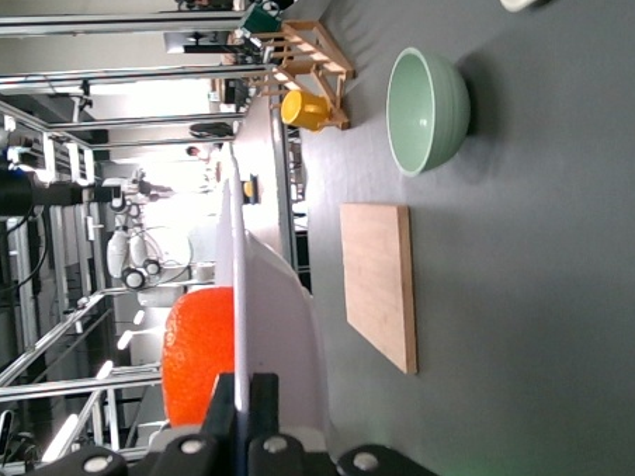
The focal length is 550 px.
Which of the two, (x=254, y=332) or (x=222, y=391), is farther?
(x=254, y=332)

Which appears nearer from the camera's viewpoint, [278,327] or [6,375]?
[278,327]

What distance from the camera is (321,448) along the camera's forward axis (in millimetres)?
134

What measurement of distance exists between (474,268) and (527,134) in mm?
168

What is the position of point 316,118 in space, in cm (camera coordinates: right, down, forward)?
(-0.2, -22.6, 102.7)

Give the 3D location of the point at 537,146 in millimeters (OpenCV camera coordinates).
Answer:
(183, -77, 467)

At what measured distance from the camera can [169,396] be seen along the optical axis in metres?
0.20

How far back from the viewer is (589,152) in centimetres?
40.8

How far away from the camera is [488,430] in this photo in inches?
23.38

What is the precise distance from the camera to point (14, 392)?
197.3 cm

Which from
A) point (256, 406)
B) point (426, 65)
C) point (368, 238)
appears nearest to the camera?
point (256, 406)

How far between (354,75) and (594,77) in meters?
0.60

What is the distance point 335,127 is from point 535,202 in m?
0.69

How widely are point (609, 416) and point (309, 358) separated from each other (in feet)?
1.05

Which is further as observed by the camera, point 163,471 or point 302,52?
point 302,52

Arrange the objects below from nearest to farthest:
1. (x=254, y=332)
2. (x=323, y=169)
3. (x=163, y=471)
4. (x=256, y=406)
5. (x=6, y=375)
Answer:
(x=163, y=471) → (x=256, y=406) → (x=254, y=332) → (x=323, y=169) → (x=6, y=375)

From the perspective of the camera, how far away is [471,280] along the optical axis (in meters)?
0.60

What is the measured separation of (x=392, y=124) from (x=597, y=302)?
324 mm

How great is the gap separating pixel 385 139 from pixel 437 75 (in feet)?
0.98

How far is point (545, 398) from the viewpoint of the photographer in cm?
48.6

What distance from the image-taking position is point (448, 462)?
0.70 metres

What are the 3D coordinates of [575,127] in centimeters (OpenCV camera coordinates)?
(19.3, -8.4, 42.1)

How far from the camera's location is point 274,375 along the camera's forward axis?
156 millimetres
